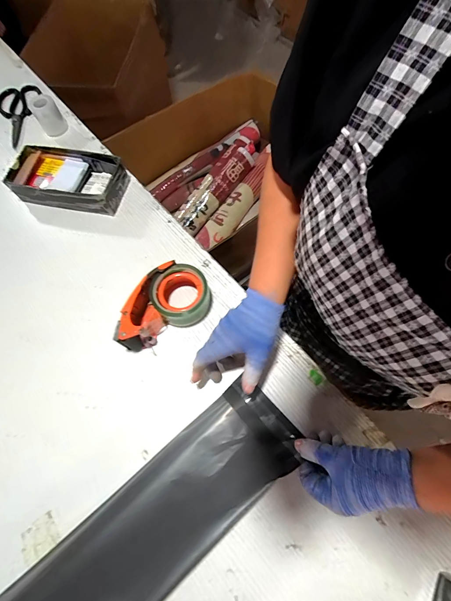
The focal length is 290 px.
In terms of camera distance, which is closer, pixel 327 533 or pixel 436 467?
pixel 436 467

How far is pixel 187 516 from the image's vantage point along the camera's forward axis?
13.10 inches

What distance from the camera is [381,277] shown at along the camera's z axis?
21.5 centimetres

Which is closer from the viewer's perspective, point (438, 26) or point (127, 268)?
point (438, 26)

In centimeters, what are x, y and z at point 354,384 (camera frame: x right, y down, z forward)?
(22.2, 14.6, 49.1)

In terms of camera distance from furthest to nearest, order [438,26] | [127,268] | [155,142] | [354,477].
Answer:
[155,142] > [127,268] > [354,477] > [438,26]

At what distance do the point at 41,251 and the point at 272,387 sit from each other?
49.0cm

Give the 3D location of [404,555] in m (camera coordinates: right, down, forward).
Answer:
(0.222, 0.316, 0.353)

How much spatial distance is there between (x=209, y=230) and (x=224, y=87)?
23.11 inches

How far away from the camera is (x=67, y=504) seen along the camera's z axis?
39.1cm

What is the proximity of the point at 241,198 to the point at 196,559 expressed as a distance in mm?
1003

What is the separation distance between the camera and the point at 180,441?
383 mm

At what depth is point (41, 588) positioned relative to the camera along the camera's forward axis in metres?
0.322

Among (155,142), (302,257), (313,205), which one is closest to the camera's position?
(313,205)

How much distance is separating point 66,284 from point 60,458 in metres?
0.283

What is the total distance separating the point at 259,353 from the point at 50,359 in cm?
35.3

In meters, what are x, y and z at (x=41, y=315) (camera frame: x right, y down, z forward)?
(-0.324, 0.026, 0.502)

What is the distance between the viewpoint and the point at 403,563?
351 millimetres

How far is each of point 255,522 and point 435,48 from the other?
48.4cm

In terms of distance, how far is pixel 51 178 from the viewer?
0.576 meters

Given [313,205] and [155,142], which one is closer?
[313,205]

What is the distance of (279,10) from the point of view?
2.079m

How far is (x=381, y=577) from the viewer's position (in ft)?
1.139
